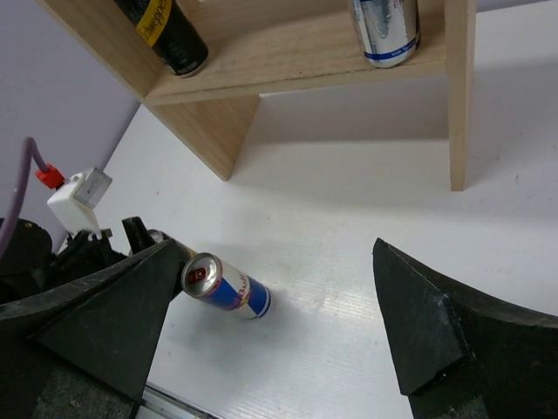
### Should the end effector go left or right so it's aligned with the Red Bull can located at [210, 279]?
Left, as far as I can tell.

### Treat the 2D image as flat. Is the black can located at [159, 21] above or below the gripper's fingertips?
The black can located at [159, 21] appears above the gripper's fingertips in the 2D image.

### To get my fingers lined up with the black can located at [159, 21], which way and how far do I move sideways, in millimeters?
I'd say 134 millimeters left.

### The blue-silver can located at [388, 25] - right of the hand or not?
Yep

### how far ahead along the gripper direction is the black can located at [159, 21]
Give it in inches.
Roughly 12.1 inches ahead of the tips.

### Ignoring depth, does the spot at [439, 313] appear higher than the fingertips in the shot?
Nope.

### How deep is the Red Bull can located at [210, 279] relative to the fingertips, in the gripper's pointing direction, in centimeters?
The Red Bull can located at [210, 279] is 9.9 centimeters ahead.

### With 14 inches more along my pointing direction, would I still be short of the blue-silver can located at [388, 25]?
Nope

